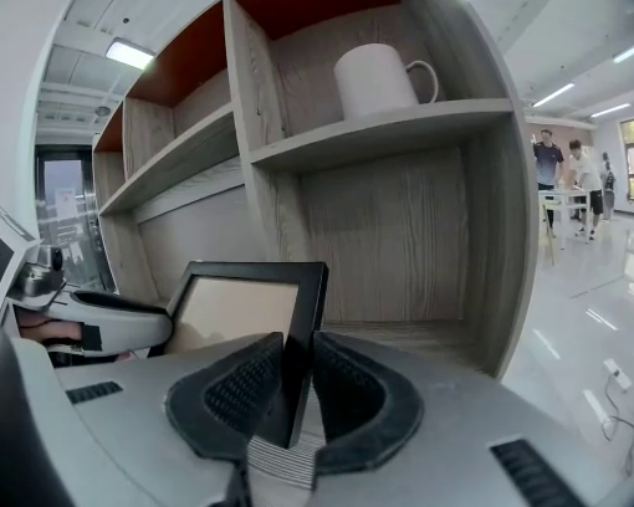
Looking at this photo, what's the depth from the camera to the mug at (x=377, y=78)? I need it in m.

~0.138 metres

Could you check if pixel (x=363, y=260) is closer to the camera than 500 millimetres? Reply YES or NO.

YES

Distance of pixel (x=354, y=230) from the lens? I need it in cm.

~28.6 centimetres

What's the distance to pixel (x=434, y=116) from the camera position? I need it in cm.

~11.1 centimetres

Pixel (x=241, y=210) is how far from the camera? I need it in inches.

~13.4 inches

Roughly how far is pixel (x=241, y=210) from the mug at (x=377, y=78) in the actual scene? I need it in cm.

~30.2 centimetres

